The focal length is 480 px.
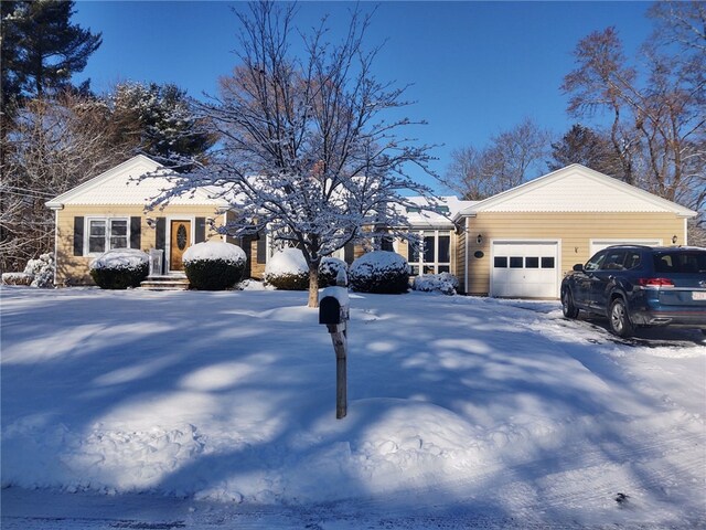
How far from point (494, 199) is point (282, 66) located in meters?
11.5

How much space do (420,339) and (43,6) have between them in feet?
102

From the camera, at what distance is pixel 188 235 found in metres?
18.3

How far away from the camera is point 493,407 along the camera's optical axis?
4.65 metres

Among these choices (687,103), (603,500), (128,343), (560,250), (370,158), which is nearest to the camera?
(603,500)

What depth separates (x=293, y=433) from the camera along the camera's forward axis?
4.00 meters

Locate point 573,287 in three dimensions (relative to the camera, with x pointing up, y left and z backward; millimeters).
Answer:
(-503, -4893, -10680)

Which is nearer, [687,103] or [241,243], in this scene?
[241,243]

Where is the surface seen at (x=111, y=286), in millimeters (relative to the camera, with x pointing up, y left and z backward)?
(-701, 7856, -15656)

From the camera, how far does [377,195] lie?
25.6 feet

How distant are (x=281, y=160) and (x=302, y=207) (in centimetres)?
85

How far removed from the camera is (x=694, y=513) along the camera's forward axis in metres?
3.17

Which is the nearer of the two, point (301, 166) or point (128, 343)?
point (128, 343)

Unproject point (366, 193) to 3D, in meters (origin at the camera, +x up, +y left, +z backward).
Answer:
(1.15, -0.22, -7.80)

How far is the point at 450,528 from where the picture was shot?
2967 millimetres

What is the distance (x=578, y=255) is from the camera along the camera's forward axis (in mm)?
17703

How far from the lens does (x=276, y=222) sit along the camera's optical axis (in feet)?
27.9

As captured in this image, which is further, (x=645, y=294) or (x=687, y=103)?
(x=687, y=103)

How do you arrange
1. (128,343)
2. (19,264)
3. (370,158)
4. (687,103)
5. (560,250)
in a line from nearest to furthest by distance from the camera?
1. (128,343)
2. (370,158)
3. (560,250)
4. (19,264)
5. (687,103)

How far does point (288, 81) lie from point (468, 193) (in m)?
31.8

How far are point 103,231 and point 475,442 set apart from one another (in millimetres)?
18392

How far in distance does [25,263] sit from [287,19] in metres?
20.9

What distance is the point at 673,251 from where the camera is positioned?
816 cm
